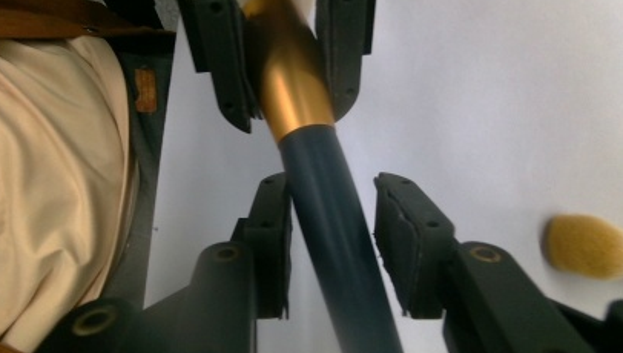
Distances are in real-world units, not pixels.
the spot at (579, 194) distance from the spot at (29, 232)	13.4 inches
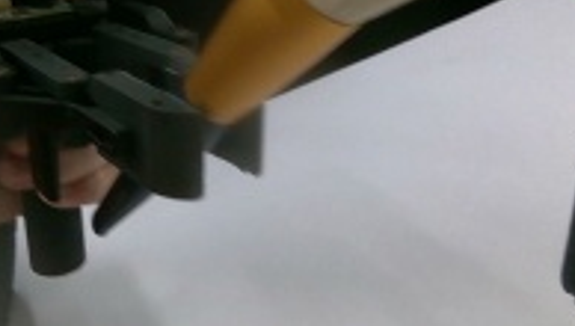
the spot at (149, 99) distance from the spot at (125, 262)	9.5 inches
